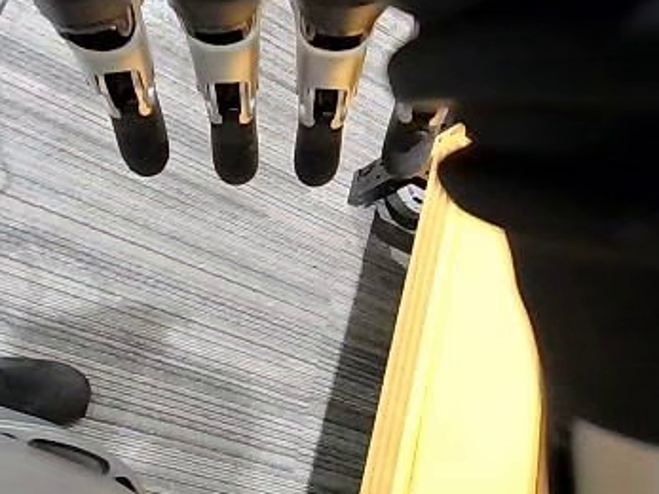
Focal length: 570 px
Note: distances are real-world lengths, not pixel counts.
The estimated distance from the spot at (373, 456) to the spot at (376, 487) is 3 cm.
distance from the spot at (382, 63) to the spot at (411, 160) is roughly 73 cm
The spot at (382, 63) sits 85 cm from the camera.
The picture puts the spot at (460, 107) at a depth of 6 cm.
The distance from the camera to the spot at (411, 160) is 16 cm.
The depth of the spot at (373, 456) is 52 cm.
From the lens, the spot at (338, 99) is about 16 cm away.
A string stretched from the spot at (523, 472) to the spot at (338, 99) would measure 49 cm.
